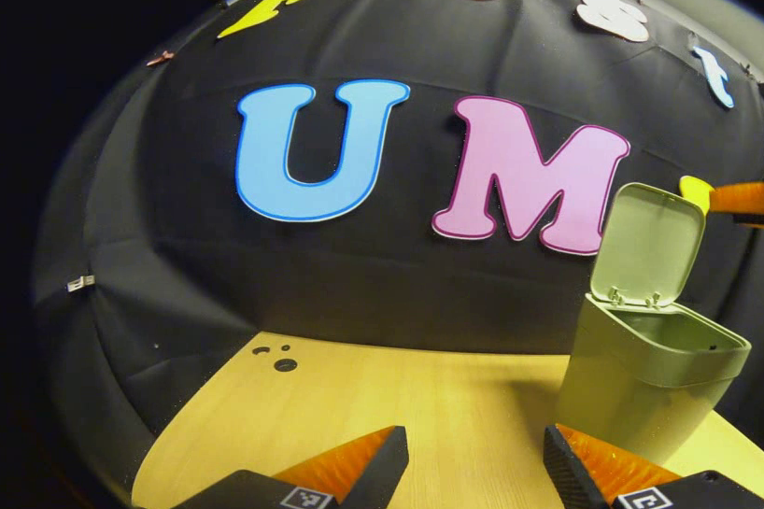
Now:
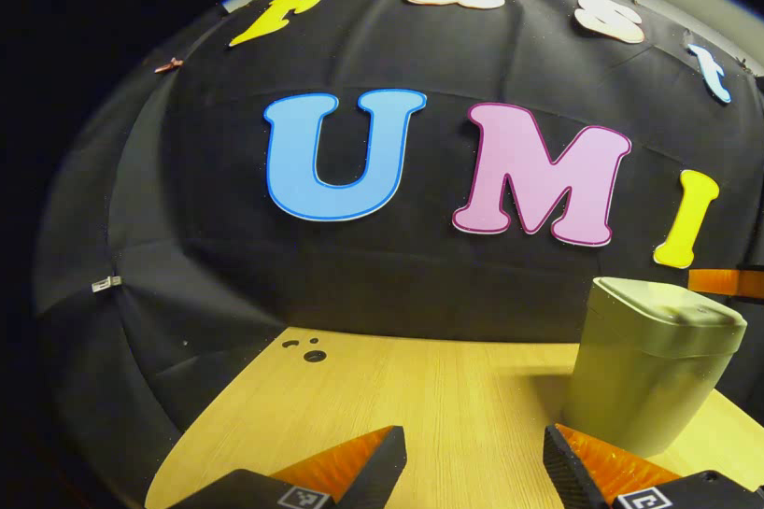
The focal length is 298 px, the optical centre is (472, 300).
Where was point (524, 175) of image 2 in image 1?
[513, 175]
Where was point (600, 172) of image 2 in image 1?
[595, 175]
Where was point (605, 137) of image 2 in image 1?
[602, 138]
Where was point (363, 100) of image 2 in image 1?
[342, 91]
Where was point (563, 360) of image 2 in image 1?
[551, 373]
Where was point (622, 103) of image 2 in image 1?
[622, 102]
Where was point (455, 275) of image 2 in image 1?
[434, 282]
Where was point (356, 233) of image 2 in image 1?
[329, 236]
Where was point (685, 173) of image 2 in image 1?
[684, 179]
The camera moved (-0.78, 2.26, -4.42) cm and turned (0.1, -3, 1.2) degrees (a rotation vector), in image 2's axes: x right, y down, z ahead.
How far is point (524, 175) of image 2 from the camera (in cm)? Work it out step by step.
Same point in image 1: (513, 175)
Lens distortion: too large to triangulate
Estimated depth ≈ 52.5 cm
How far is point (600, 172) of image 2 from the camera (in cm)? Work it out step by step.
Same point in image 1: (595, 175)
Lens distortion: too large to triangulate
Estimated depth ≈ 53.1 cm
